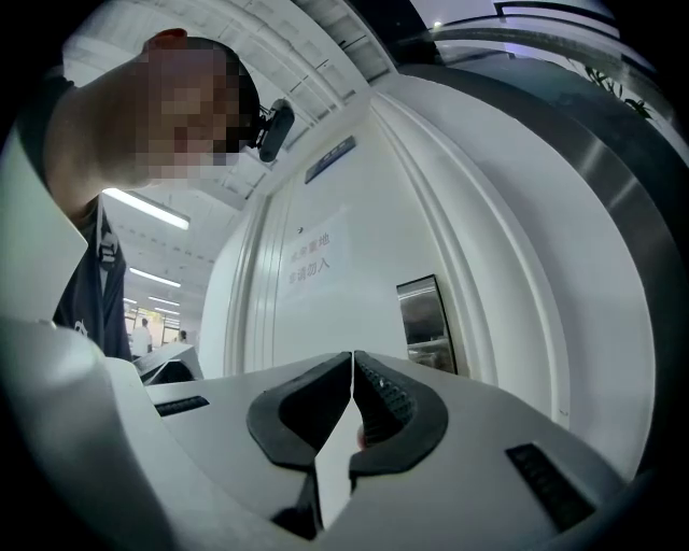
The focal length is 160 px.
> Now find how far the point at (462, 248) is from the lock plate located at (425, 318). Answer in m. Leave out the unit.
0.117
> Guess how far the point at (231, 186) is from the lens. Answer in m. Leave out the unit.
1.354
> Measure the straight-line distance from the point at (371, 200) to the point at (328, 235). Answer in m. Leave out the unit.
0.151
> How far off is the lock plate located at (425, 318) from whoever took this picture? Answer in m. Leave out the unit.
0.232
> Where along the depth axis is the point at (446, 150), counting from the camera? Answer in m. Leave out the unit.
0.235
